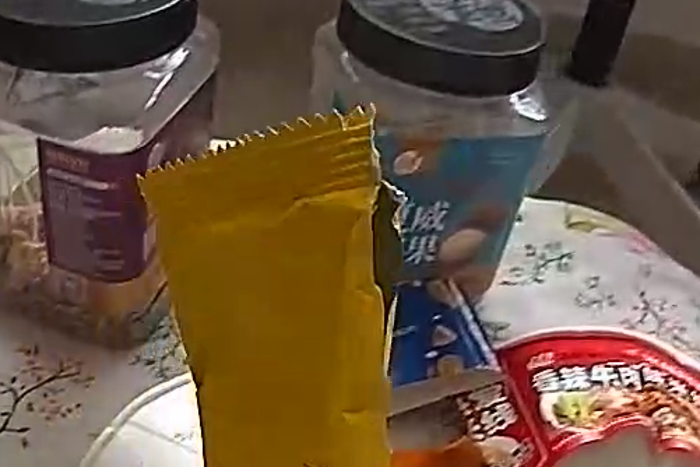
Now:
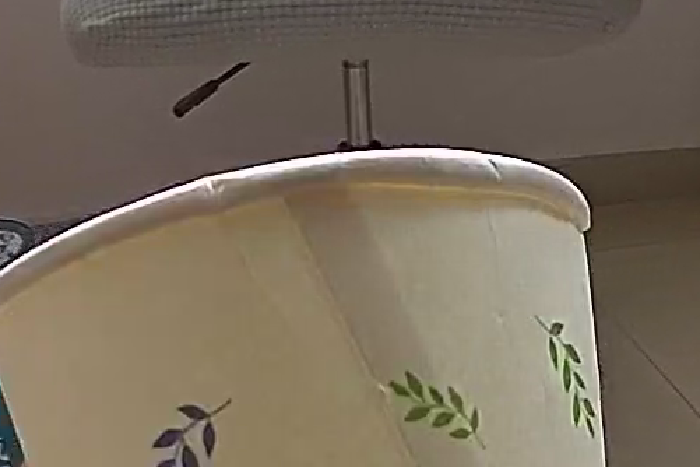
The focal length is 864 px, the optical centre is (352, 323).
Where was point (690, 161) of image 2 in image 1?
out of view
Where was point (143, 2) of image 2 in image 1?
out of view
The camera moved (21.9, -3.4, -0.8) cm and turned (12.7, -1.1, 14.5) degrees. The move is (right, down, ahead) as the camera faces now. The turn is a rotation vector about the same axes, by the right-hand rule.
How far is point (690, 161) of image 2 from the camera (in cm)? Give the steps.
Match in image 1: out of view, so can't triangulate
Estimated depth ~ 144.9 cm
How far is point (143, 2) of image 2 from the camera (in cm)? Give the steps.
Match in image 1: out of view, so can't triangulate
Estimated depth ~ 60.1 cm
